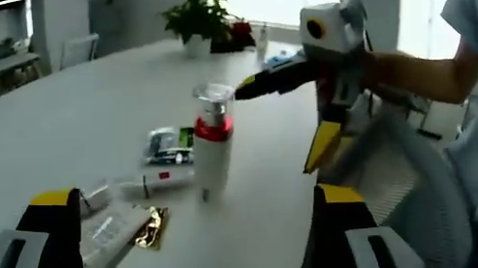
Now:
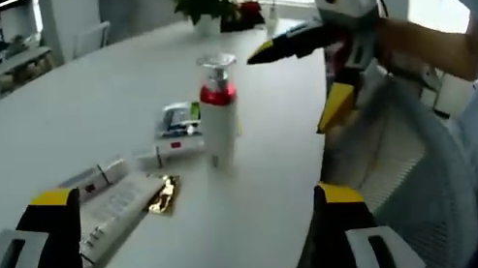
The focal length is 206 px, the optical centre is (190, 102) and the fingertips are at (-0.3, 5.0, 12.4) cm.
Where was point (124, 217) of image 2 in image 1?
[109, 249]
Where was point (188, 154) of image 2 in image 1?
[177, 186]
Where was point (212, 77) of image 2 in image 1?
[209, 111]
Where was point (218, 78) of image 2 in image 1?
[215, 112]
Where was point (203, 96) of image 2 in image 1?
[198, 129]
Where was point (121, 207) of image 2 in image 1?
[105, 240]
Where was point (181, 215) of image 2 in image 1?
[169, 249]
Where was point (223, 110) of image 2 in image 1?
[218, 146]
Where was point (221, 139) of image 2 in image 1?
[213, 174]
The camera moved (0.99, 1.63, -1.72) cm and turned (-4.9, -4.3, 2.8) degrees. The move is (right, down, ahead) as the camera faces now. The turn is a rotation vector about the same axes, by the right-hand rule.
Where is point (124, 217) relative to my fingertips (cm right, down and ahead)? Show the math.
Match in image 1: (109, 249)
Lens distortion: too large to triangulate
Depth by eye ≈ 20.8 cm
Right of the camera ≈ -7.9 cm
Down from the camera ≈ 13.7 cm
From the fingertips = (right, down, depth) - fingertips = (-7.9, 13.7, 20.8) - (-0.3, 5.0, 12.4) = (-7.6, 8.7, 8.4) cm
Would the fingertips close on that exact spot? no
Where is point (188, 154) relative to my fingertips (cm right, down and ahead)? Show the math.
Match in image 1: (177, 186)
Lens distortion: too large to triangulate
Depth by eye ≈ 32.0 cm
Right of the camera ≈ -0.3 cm
Down from the camera ≈ 8.3 cm
From the fingertips = (right, down, depth) - fingertips = (-0.3, 8.3, 32.0) - (-0.3, 5.0, 12.4) = (0.0, 3.3, 19.6) cm
Would the fingertips close on that exact spot? no
